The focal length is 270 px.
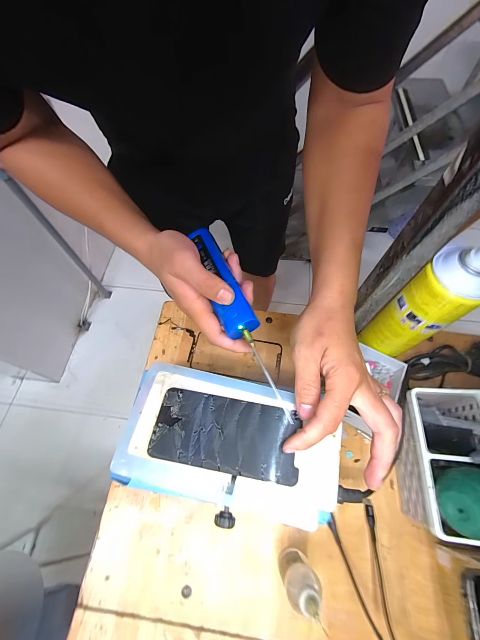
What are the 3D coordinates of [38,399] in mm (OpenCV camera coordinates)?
(-787, 309, 1046)

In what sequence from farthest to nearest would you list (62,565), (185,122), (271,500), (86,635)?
(62,565)
(185,122)
(86,635)
(271,500)

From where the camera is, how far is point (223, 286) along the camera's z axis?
0.857 feet

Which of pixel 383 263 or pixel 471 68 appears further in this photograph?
pixel 471 68

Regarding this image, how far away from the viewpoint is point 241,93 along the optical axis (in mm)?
421

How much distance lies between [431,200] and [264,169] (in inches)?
14.54

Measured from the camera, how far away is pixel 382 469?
22.1 cm

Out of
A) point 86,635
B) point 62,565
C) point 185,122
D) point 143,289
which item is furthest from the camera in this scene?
point 143,289

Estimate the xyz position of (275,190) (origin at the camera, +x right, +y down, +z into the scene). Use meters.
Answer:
(0.076, -0.272, 0.563)

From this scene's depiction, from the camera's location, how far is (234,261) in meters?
0.307

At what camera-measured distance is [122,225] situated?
30.0 cm

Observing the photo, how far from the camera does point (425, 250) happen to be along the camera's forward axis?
253 mm

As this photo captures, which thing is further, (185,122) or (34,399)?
(34,399)

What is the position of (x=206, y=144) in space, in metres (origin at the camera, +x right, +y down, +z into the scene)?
(-0.058, -0.304, 0.463)

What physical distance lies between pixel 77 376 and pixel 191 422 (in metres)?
1.064

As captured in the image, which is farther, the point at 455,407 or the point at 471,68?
the point at 471,68

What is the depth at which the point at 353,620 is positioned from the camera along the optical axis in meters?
0.289

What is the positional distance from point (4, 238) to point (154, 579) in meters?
1.033

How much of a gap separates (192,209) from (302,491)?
19.60 inches

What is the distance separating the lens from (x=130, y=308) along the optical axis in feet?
4.226

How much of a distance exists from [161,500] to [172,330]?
9.30 inches

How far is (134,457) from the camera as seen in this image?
0.243 m

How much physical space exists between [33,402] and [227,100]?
119.4 centimetres
